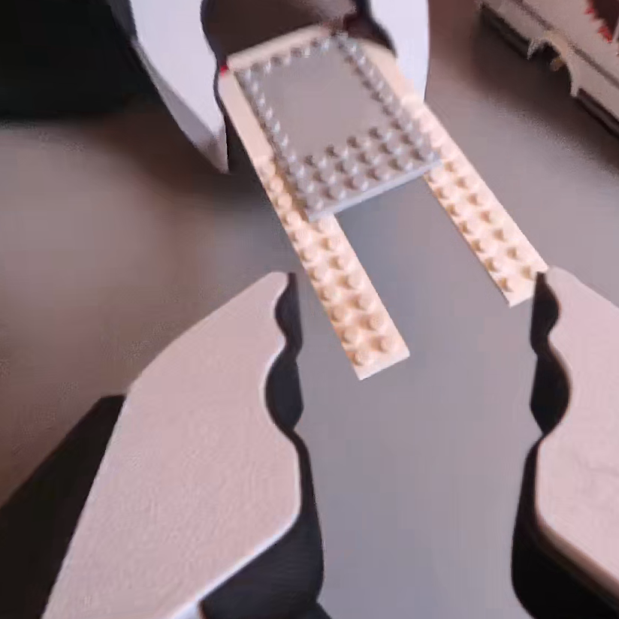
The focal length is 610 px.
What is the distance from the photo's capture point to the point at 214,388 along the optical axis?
9.7 centimetres

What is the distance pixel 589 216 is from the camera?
0.230m

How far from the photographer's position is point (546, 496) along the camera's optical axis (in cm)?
7.1

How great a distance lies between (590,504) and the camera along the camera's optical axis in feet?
0.226

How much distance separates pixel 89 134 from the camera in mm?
288

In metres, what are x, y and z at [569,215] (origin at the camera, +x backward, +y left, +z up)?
(-0.231, -0.107, 0.038)

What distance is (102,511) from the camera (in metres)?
0.079

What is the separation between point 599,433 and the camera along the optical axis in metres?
0.078

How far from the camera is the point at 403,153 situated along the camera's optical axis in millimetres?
199

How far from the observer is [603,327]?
99mm
